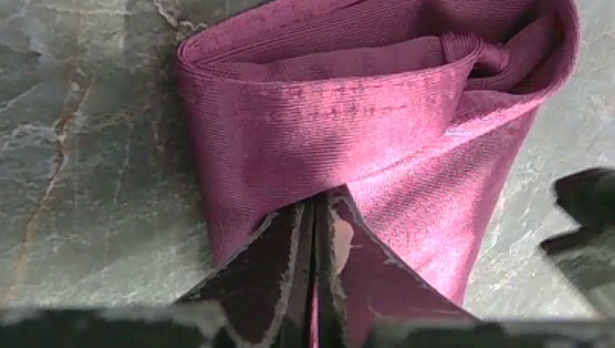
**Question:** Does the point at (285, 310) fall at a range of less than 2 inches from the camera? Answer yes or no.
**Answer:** No.

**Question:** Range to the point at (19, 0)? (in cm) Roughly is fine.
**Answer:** That's 9 centimetres.

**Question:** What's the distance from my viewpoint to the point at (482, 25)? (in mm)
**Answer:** Maybe 140 millimetres.

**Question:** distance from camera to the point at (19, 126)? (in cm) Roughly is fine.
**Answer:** Approximately 10 centimetres.

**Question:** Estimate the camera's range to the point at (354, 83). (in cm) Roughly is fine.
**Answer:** Close to 11 centimetres.

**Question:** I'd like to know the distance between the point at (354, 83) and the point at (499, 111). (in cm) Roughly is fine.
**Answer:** My estimate is 4 centimetres.

